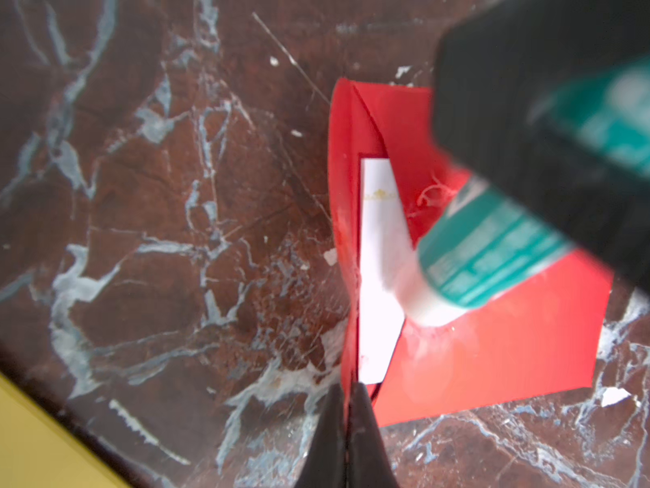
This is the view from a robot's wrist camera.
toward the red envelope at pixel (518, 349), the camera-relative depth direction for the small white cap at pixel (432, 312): farther
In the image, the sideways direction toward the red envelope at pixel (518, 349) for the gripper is right.
